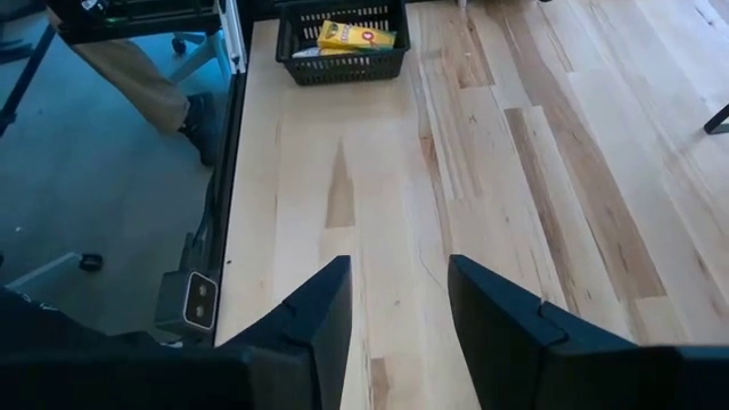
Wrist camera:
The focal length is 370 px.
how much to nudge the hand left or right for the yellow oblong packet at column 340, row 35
Left by 5.1 centimetres.
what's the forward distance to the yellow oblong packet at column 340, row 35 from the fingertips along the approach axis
41.5 centimetres.
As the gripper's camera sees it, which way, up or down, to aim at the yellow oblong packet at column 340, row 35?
Up.
